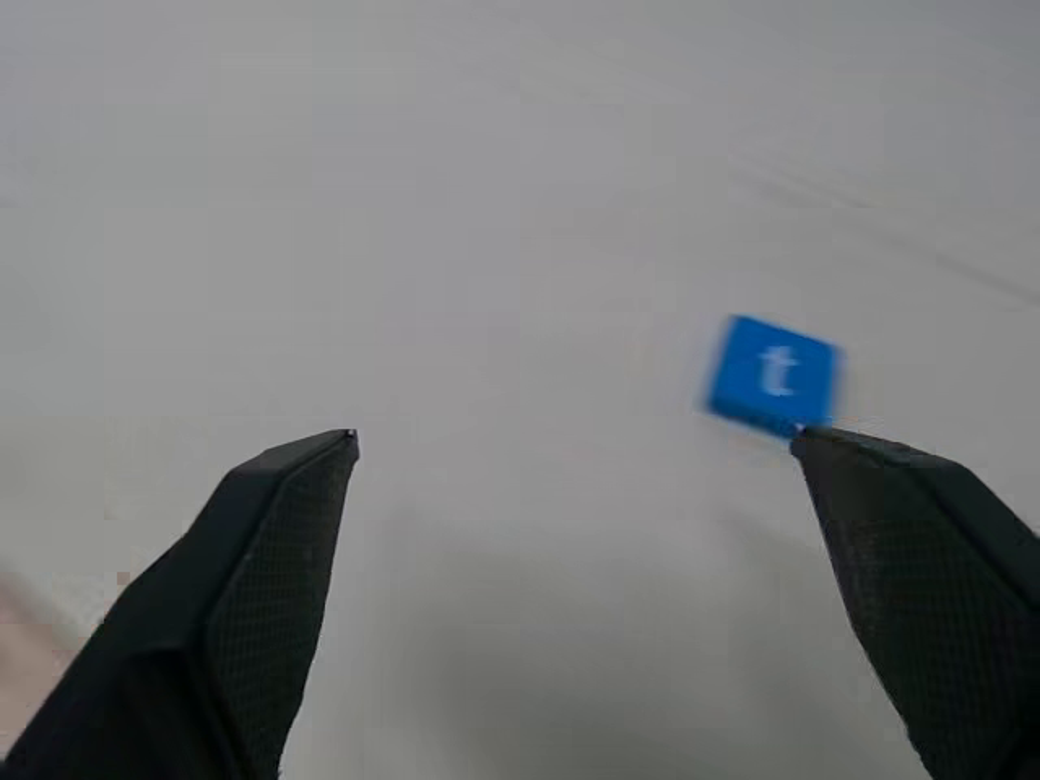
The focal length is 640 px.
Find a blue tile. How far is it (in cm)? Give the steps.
Pixel: (774, 382)
Opposite edges: (721, 362), (832, 398)
Size in pixels = sqrt((832 - 721)**2 + (398 - 362)**2) = 117 px
True size ~ 3.2 cm
Distance = focal length * true size / size in pixels = 640 * 3.2 / 117 = 17.5 cm
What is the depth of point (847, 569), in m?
0.087
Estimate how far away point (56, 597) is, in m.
0.141
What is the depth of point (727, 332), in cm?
19.5
